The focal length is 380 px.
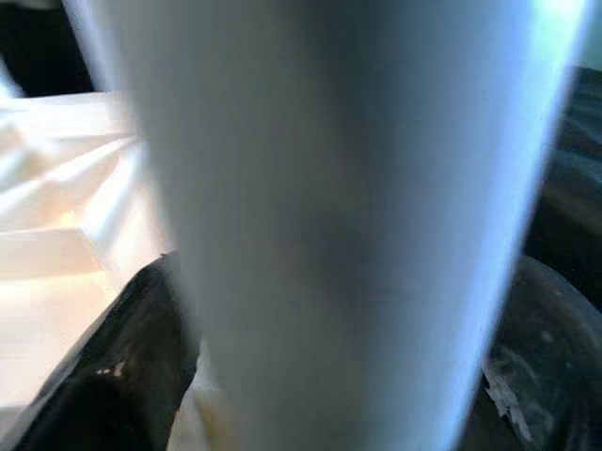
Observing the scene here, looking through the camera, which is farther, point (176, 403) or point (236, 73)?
point (176, 403)

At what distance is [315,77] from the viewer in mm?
45

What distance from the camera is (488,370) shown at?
0.069 m

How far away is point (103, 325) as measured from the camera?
0.062 metres

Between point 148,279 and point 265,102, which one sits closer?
point 265,102

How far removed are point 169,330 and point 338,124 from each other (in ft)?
0.159

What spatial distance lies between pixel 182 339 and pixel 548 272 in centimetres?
7.0

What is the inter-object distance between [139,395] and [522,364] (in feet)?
0.212

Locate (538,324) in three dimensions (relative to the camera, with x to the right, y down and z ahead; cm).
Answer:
(3.8, 1.7, 6.1)

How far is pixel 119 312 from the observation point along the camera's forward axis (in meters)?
0.064

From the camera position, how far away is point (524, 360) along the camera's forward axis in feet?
0.211

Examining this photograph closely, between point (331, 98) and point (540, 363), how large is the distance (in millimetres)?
55

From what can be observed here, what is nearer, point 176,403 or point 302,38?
point 302,38

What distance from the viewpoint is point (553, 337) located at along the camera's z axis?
0.192 feet

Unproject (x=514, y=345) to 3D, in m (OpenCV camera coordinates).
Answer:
(0.037, 0.022, 0.065)

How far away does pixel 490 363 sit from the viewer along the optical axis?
6.8cm

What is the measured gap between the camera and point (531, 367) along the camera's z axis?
0.208 ft

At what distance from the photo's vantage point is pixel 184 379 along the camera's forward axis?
75mm

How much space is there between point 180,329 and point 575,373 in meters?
0.065

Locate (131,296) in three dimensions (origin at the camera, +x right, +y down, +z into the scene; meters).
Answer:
(-0.030, 0.013, 0.067)

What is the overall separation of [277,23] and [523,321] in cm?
6.0
